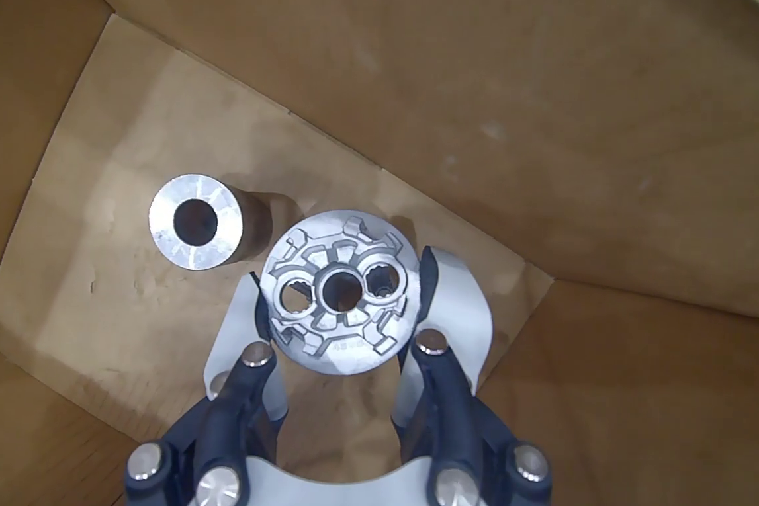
> Pick the farther one: the slotted disc or the upright tube. Tell me briefly.
The farther one is the upright tube.
> Could you tell me how far apart the slotted disc at column 308, row 241 and the upright tube at column 197, row 231 really are, in inches? Tell me briefly.
About 2.3 inches, straight-line.
> How wide is the slotted disc where the fingers would close on it, in inches? Tell me briefly.
I'd put it at 2.1 inches.
